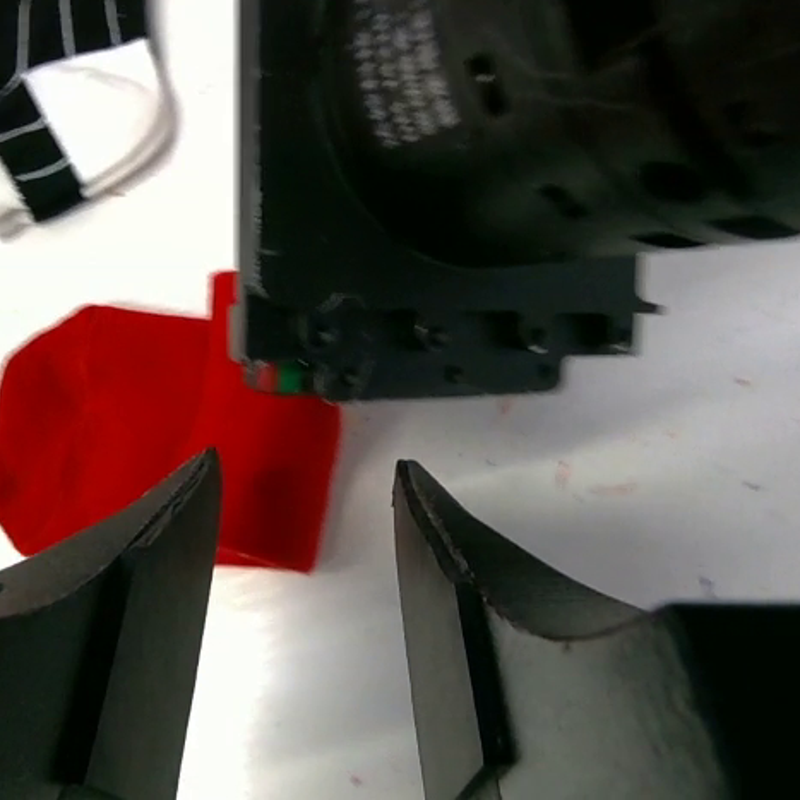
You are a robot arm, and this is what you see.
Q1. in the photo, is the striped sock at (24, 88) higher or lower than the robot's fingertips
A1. higher

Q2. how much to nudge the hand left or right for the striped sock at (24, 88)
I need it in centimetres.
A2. 10.3 left

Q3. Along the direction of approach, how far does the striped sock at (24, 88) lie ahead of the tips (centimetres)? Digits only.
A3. 14.5

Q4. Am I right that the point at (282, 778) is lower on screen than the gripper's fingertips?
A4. yes

